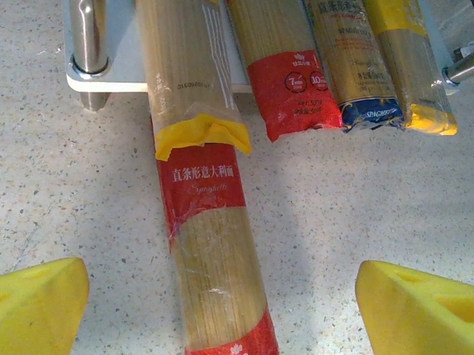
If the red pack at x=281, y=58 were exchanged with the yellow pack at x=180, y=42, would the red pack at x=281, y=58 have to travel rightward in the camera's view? no
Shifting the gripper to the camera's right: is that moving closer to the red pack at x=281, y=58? yes
